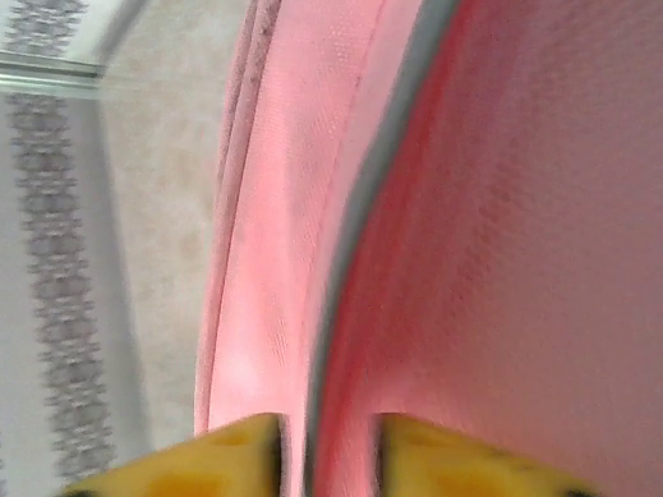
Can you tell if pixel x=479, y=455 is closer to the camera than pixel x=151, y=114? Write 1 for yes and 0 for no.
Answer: 1
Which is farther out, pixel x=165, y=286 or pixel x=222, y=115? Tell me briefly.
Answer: The more distant is pixel x=165, y=286.
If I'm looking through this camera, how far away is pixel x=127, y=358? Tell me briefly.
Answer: That's 28.7 inches.
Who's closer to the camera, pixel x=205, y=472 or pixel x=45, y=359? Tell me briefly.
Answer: Going with pixel x=205, y=472.
